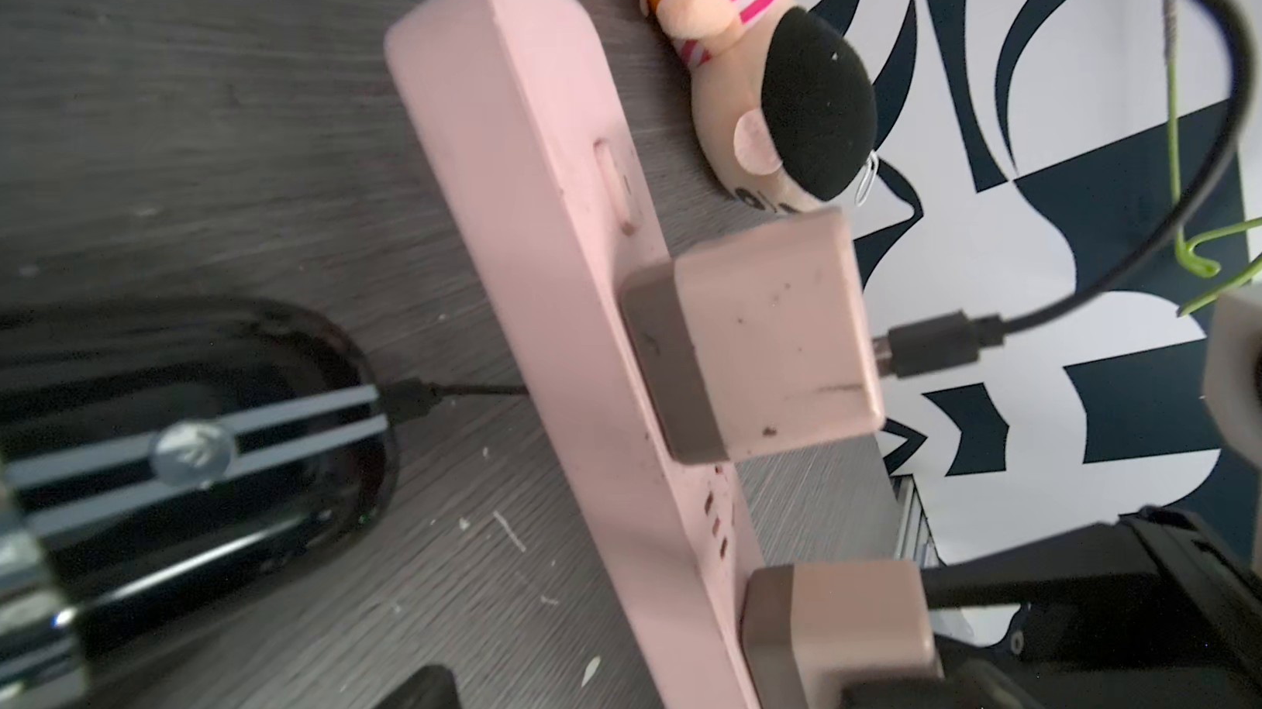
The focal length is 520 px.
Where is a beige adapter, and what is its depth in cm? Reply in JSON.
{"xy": [745, 319], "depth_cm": 9.3}
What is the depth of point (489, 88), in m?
0.08
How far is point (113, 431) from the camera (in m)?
0.08
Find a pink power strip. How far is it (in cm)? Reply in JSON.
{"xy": [497, 61], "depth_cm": 8.0}
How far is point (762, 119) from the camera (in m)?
0.27
